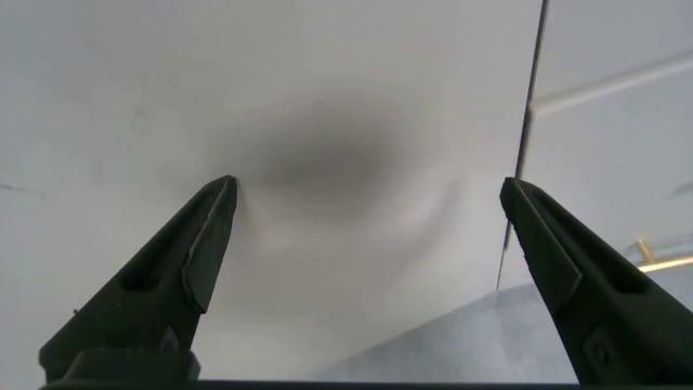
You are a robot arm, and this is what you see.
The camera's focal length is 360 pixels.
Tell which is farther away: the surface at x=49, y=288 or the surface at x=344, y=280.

surface at x=344, y=280

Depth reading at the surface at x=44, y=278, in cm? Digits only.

17.2

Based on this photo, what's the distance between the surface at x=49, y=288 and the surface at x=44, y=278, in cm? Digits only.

1.0

